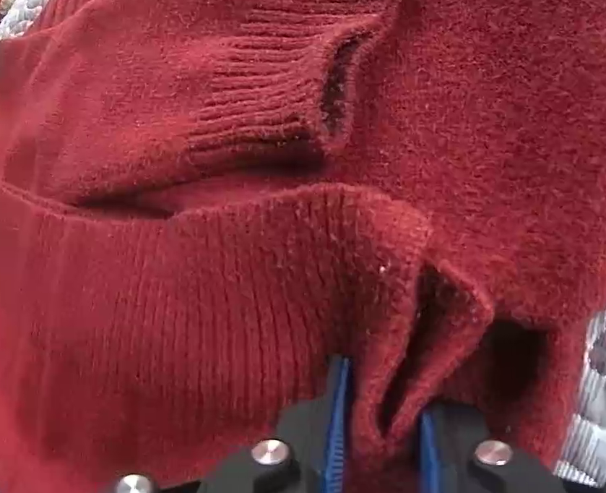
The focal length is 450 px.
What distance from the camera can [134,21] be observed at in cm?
20.9

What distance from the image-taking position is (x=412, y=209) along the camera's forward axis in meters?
0.117

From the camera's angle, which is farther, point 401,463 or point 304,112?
point 304,112

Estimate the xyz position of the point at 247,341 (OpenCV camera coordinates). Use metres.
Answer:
(-0.018, 0.029, 0.134)

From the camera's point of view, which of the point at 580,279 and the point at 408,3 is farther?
the point at 408,3

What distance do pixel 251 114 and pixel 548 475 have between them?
134mm

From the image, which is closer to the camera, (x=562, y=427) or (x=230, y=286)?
(x=562, y=427)

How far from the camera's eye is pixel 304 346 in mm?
125

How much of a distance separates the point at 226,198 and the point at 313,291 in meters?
0.053

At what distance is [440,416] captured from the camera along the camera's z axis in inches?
3.56

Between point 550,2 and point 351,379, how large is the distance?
0.377 feet

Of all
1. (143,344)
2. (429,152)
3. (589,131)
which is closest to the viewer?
(589,131)

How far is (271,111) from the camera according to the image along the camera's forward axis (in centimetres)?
14.0

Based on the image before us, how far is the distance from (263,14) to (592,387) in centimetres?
17.4

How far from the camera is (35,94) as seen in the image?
0.895 ft

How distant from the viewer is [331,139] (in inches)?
5.24

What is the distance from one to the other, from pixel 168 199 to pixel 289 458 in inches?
4.85

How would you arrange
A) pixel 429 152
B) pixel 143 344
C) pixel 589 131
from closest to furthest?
pixel 589 131 < pixel 429 152 < pixel 143 344

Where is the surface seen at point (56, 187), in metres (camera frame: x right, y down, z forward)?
(-0.142, -0.034, 0.223)

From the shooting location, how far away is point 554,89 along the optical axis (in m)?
0.095

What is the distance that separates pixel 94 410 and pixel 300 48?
0.177 meters

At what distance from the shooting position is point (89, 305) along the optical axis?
0.186 m

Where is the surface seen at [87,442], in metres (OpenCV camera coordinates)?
(-0.111, 0.093, 0.186)
